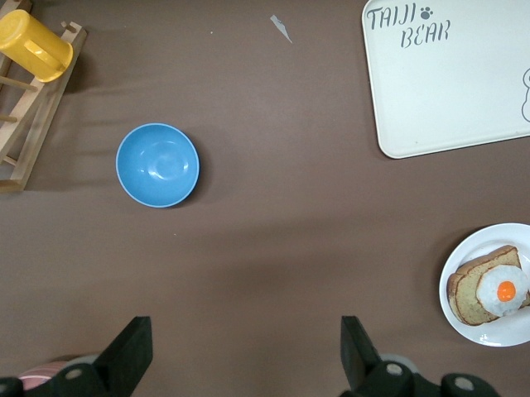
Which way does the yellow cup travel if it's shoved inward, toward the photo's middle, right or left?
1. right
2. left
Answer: 1.
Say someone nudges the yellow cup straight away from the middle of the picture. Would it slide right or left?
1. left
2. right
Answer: 1.
